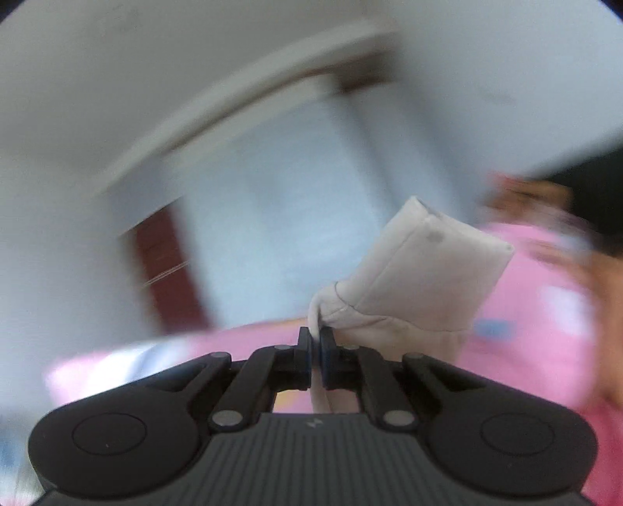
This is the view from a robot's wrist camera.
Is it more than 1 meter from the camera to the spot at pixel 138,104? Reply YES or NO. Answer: YES
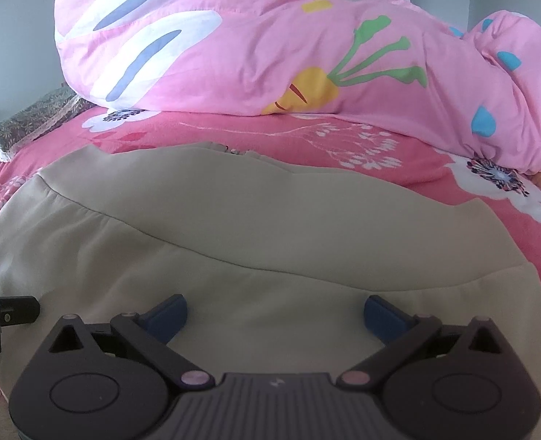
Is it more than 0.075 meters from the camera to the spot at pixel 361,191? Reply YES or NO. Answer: YES
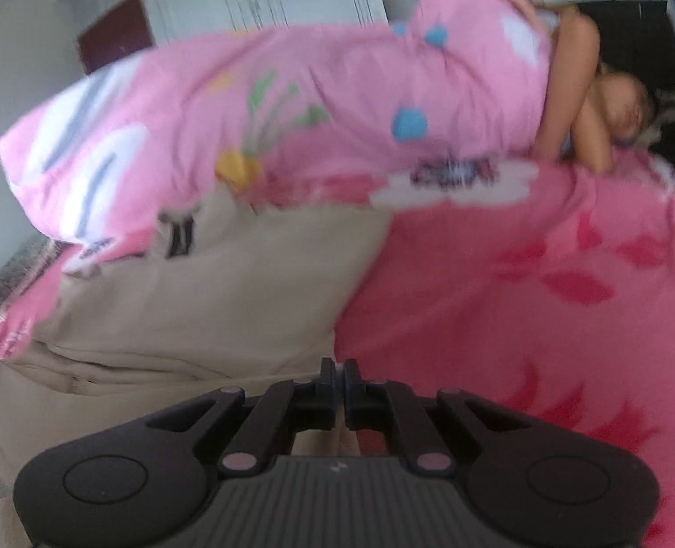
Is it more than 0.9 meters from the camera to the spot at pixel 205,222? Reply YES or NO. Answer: NO
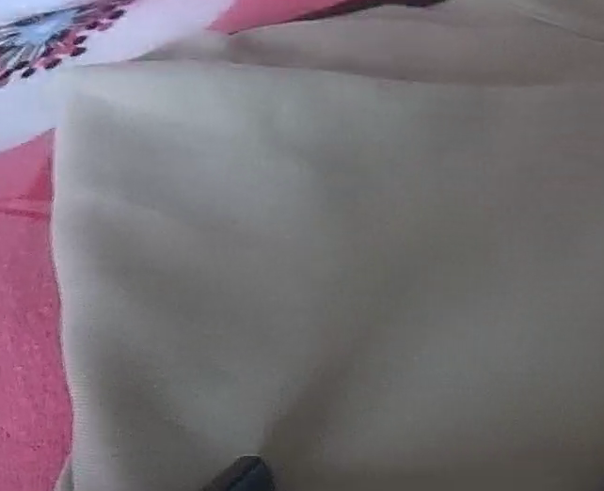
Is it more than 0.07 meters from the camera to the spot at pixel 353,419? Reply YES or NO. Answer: YES
